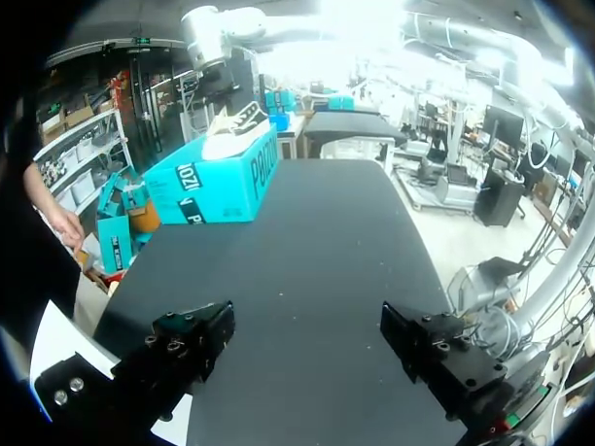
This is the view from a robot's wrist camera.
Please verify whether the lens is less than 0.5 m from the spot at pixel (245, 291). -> Yes
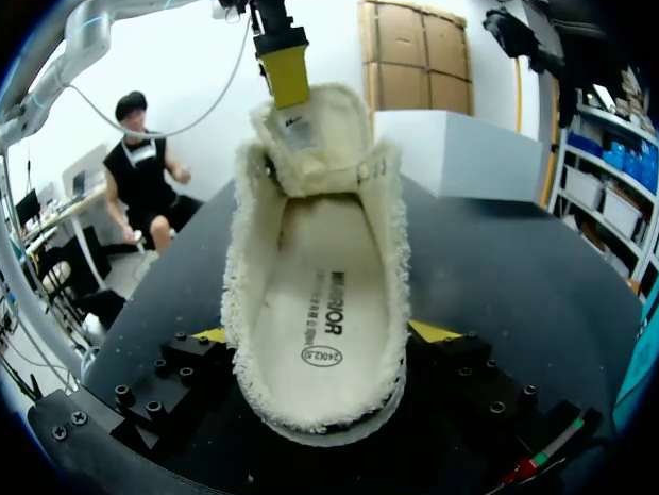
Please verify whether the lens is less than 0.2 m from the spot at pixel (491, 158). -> No
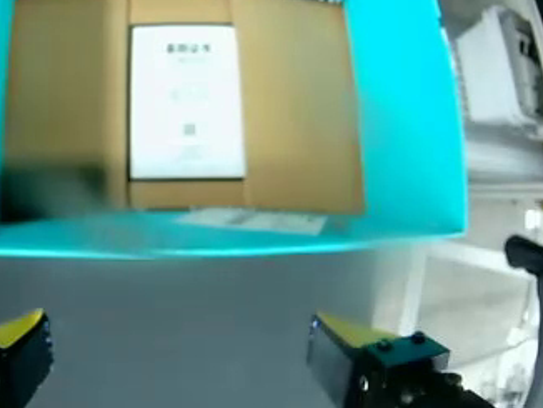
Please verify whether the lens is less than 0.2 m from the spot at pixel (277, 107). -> No
